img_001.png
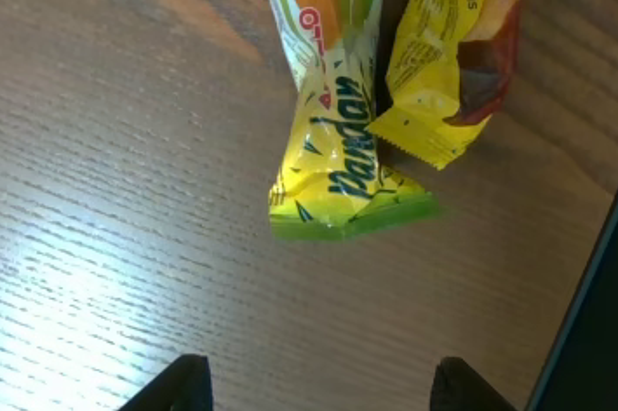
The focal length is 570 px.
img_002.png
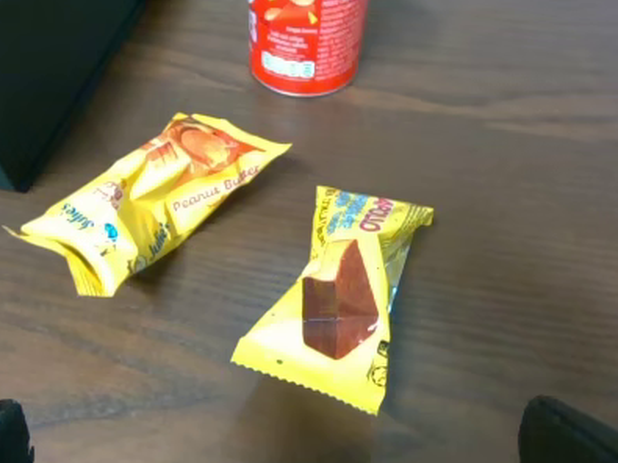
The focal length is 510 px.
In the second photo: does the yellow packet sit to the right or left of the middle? Left.
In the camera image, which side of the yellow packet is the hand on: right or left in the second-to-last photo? Left.
